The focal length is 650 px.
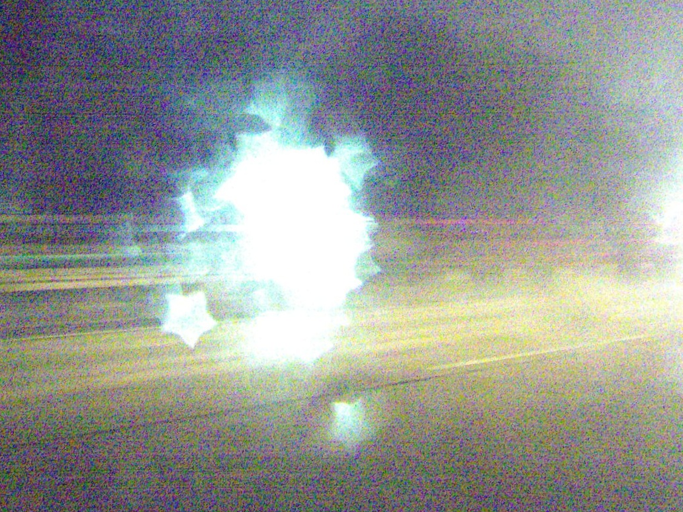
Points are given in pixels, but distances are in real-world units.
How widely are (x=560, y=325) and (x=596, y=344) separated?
1337mm

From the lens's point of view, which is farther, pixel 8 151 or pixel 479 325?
pixel 8 151

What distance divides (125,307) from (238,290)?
7.70 ft

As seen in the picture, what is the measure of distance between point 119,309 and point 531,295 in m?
7.71

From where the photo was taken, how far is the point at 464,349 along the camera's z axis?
7.67m

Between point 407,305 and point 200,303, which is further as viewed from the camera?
point 407,305

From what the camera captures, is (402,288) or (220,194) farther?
(220,194)

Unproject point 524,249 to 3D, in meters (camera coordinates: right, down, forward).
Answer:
(4.21, -0.16, 15.97)

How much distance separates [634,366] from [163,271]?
6.56m

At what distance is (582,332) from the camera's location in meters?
9.07

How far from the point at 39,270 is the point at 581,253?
13.4 m

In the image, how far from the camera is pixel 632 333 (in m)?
9.16

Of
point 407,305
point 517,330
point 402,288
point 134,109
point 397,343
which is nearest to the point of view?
point 397,343

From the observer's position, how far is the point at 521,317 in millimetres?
10123

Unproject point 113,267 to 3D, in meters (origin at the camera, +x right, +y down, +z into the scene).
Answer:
(-3.50, 0.19, 9.68)

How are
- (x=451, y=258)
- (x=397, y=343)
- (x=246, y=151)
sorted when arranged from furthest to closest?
(x=246, y=151), (x=451, y=258), (x=397, y=343)

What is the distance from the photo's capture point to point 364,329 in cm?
879

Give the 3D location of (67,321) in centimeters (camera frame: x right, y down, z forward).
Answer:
(-380, 89, 869)

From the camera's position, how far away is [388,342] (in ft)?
26.3

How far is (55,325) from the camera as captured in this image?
836 cm

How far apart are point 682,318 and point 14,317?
960cm

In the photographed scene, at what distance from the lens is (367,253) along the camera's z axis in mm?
12913

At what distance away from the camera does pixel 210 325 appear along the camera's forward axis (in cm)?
859
